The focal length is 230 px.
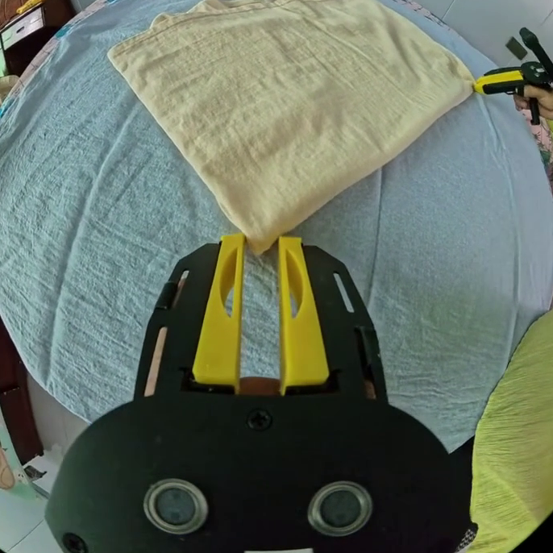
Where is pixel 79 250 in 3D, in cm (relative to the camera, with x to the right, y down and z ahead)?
(-18.2, -1.8, 16.1)

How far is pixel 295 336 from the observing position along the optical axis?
0.252ft

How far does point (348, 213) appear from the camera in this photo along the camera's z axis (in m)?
0.198

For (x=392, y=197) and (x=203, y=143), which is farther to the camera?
(x=392, y=197)

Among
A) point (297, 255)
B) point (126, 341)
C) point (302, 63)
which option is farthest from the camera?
point (302, 63)

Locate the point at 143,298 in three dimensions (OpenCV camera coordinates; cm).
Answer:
(-11.0, 2.1, 17.0)

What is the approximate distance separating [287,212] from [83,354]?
0.221m

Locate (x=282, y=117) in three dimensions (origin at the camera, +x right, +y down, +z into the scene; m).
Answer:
(0.008, -0.149, 0.181)

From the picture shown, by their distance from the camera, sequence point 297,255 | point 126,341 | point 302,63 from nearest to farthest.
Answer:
1. point 297,255
2. point 126,341
3. point 302,63

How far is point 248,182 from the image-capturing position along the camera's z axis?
0.555 ft

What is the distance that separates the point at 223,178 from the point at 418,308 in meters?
0.217

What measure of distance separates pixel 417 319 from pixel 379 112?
23.1 centimetres

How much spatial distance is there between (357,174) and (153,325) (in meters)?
0.200

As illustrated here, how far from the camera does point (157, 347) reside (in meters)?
0.068

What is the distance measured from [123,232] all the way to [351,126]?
24.6cm

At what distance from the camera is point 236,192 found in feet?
0.542

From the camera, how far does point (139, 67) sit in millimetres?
163

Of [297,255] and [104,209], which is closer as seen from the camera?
[297,255]

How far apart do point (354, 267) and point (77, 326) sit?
0.257 m

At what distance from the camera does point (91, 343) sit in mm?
158

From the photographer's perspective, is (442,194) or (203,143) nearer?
(203,143)

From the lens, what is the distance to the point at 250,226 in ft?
0.541

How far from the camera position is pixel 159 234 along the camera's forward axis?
174mm
